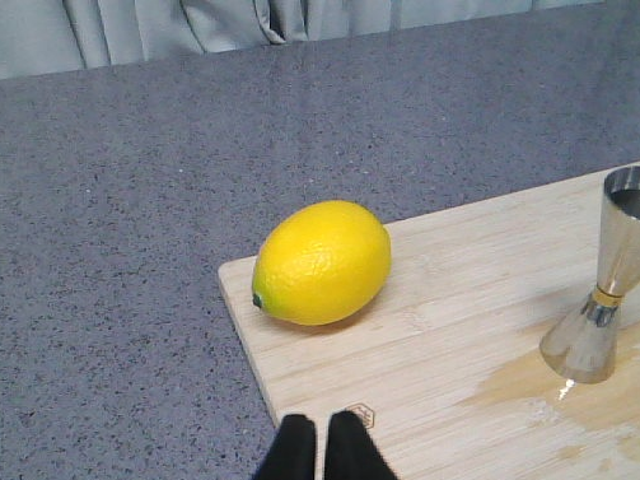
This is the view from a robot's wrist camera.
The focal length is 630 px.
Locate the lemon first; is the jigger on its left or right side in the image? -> Right.
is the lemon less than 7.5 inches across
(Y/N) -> Y.
